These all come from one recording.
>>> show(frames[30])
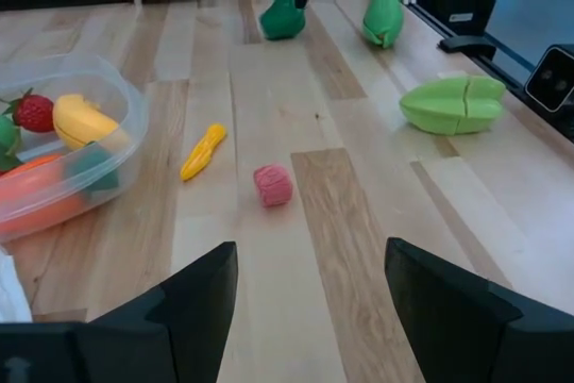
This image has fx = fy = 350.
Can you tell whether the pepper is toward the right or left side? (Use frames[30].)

left

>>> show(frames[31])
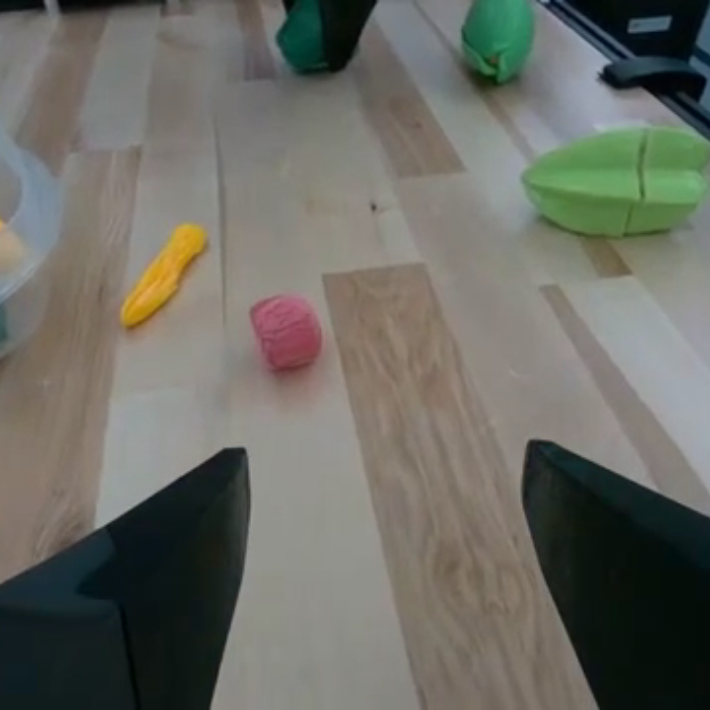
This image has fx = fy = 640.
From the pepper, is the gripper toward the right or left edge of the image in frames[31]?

right

